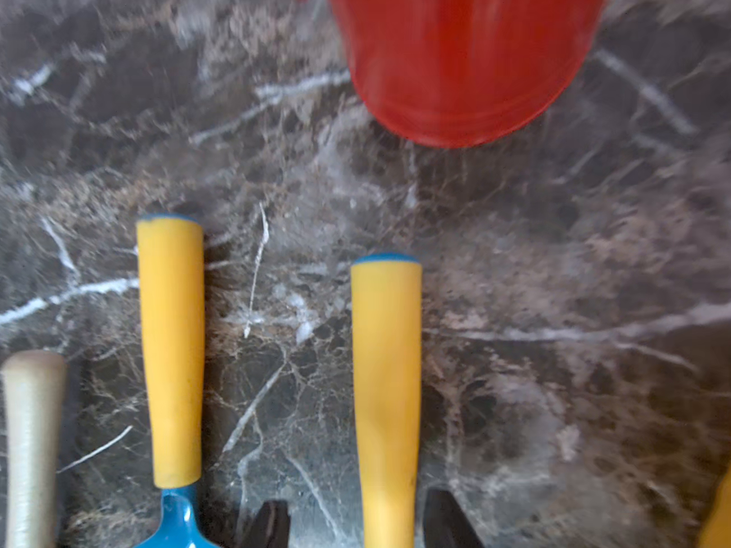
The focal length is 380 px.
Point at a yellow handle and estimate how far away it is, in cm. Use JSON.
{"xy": [386, 413], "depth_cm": 12.7}
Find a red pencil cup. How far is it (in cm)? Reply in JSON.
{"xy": [464, 55], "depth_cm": 10.1}
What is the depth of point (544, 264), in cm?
13.7
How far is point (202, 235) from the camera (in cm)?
16.4
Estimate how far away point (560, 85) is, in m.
0.13
